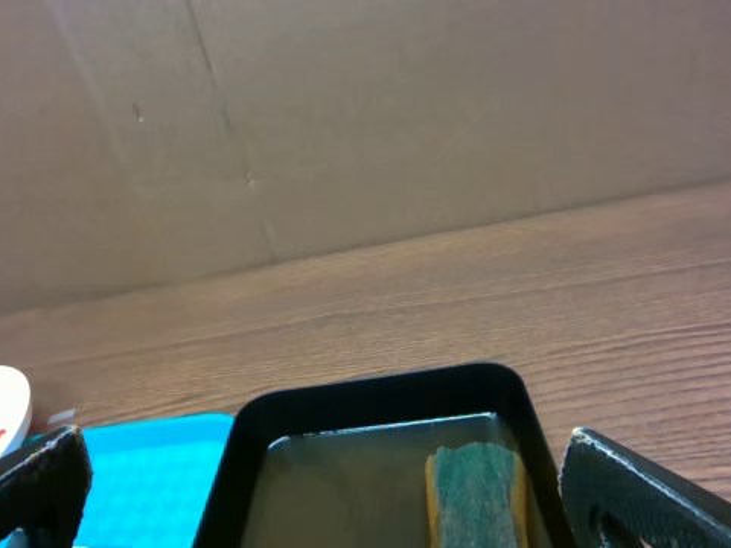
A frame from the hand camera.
- Which is farther out, the point at (334, 303) or the point at (200, 401)?
= point at (334, 303)
- Please report the distance between the lens and the point at (535, 169). I need it in mm. Leave out the unit.
= 576
- Report the depth value at the point at (347, 178). I need it in mm. Leave out the unit.
= 585
- what depth is the point at (72, 200) at
I need it in mm. Leave out the unit.
= 605
- How far is the point at (710, 352) from me, looking through this camera (mm)? Leave out the unit.
= 355
- How far does the camera sit from the point at (108, 315) (mm)? Leave out the unit.
= 624
- Measure the point at (535, 169) to the point at (72, 200), straight line. I need it in mm. Leave out the unit.
= 571
